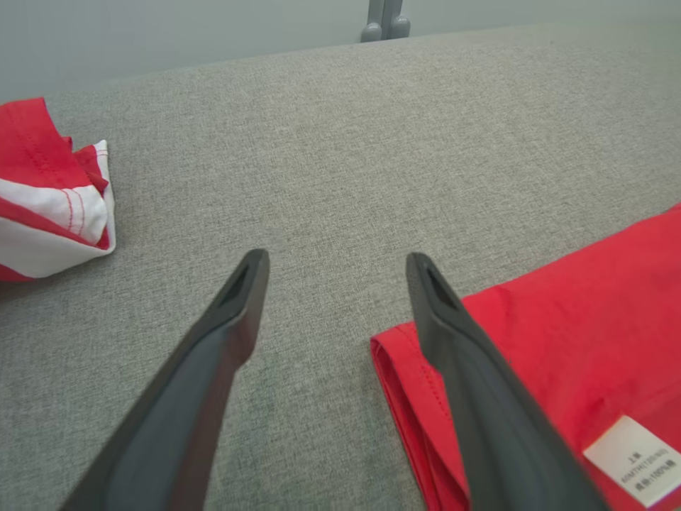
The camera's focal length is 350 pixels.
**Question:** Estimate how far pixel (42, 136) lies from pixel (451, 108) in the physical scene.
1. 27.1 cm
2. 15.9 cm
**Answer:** 1

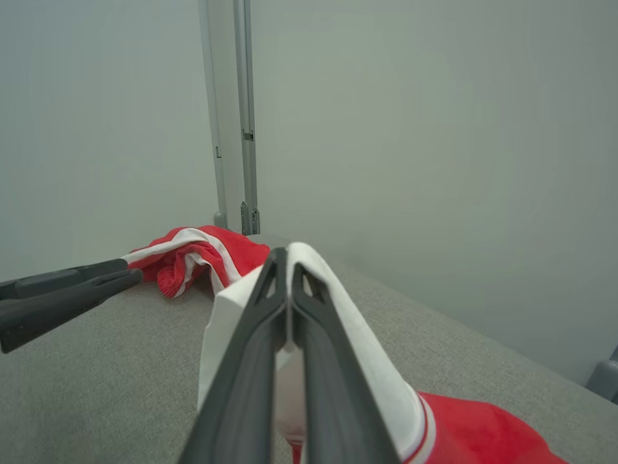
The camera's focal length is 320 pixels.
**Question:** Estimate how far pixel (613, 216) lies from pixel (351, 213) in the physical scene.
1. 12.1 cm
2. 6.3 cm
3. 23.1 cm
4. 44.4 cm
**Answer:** 4

